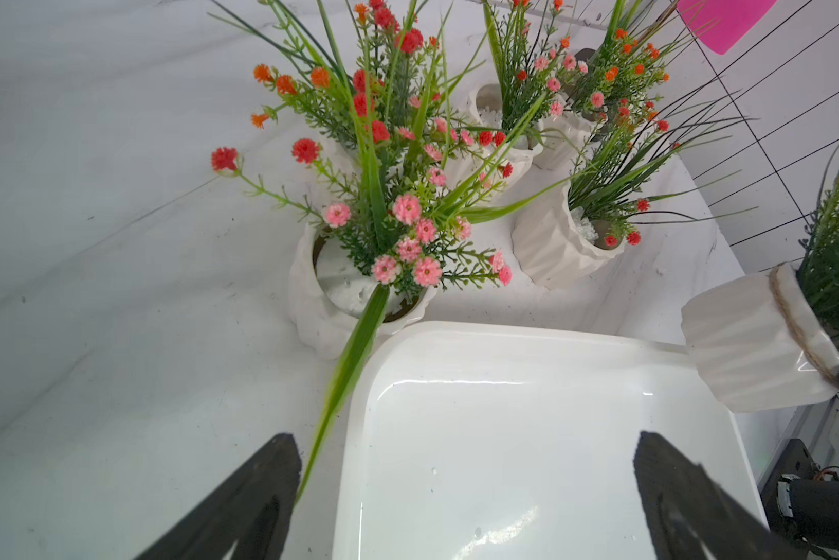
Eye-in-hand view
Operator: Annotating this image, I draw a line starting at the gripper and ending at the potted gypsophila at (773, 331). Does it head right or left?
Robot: right
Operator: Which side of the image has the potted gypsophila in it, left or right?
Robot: right
